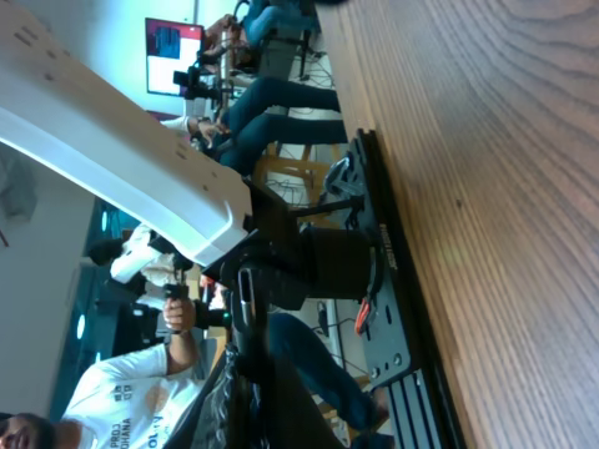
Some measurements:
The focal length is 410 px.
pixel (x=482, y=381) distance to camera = 27 cm
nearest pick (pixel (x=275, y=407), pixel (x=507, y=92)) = pixel (x=275, y=407)
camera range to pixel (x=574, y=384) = 21 cm
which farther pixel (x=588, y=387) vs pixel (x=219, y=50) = pixel (x=219, y=50)
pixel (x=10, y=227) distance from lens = 392 cm
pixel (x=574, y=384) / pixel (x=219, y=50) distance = 332 cm
